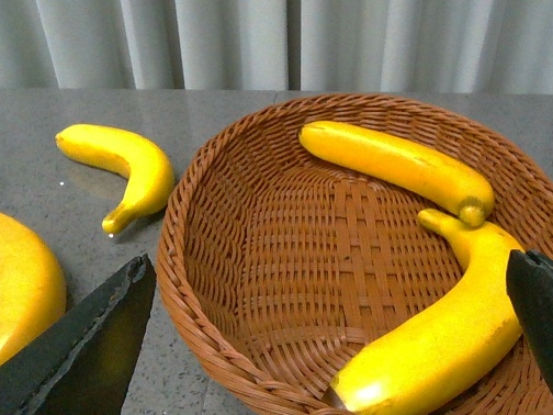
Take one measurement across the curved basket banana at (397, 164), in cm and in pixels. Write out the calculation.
Actual span ≈ 4.0 cm
Opposite edges: (390, 182), (409, 140)
Apparent span = √((409 - 390)² + (182 - 140)²) = 46 px
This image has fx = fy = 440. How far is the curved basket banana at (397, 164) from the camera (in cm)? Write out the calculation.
Depth = focal length · actual span / apparent span = 440 · 4.0 / 46 = 38.3 cm
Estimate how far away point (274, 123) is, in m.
0.409
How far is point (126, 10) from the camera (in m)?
0.591
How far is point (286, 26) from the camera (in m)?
0.598
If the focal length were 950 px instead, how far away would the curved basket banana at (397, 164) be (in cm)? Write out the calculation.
Depth = focal length · actual span / apparent span = 950 · 4.0 / 46 = 82.6 cm
